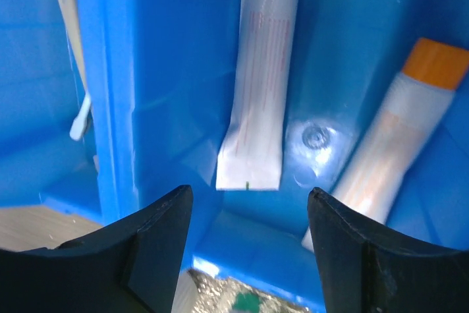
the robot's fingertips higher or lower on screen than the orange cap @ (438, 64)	lower
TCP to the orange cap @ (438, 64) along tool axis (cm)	4.1
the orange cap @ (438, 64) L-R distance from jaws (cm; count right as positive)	9.3
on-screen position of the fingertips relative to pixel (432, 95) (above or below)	below
